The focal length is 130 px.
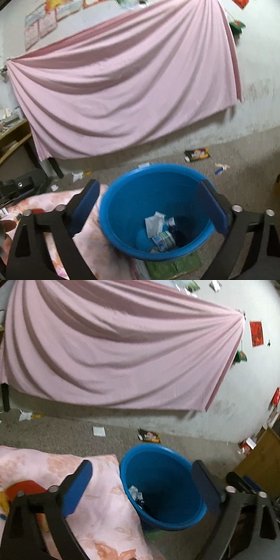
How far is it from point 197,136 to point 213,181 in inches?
16.79

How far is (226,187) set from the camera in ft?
2.241

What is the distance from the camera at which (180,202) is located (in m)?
0.393

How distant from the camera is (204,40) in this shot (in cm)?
65.3

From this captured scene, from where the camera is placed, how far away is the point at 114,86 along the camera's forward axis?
84.1 cm

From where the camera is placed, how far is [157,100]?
0.864m

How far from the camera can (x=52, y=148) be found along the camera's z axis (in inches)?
37.23

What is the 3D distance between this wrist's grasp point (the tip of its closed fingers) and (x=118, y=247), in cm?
16.1

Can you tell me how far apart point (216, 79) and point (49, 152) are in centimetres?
148.9

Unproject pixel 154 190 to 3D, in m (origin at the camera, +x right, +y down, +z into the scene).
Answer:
(0.046, 0.160, 0.397)

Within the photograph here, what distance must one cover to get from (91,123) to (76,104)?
19.0 centimetres

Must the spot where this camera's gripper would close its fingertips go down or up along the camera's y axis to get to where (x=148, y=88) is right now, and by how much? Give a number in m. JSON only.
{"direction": "up", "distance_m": 0.385}

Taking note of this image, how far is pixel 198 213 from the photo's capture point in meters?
0.302

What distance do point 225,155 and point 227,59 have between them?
2.548ft

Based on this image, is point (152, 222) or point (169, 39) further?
point (169, 39)

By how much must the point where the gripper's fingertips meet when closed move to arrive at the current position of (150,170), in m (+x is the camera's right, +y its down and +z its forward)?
(0.022, 0.049, 0.245)

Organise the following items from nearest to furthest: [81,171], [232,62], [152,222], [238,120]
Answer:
1. [152,222]
2. [232,62]
3. [238,120]
4. [81,171]

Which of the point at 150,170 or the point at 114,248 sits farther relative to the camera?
the point at 150,170

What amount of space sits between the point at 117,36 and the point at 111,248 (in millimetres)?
1019

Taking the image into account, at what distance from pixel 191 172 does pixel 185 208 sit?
15.3 cm

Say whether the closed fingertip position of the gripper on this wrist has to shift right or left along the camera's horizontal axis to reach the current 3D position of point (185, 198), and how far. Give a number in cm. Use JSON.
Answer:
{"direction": "right", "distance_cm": 13.2}

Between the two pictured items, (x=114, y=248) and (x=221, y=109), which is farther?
(x=221, y=109)

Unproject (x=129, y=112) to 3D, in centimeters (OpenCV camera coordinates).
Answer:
(-7.6, -19.2, 89.8)

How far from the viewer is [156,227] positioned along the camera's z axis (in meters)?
0.400

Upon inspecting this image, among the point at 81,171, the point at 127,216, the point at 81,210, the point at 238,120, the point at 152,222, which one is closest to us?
the point at 81,210

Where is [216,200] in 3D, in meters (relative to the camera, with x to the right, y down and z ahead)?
(0.052, 0.041, 0.072)

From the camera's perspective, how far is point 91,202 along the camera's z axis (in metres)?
0.089
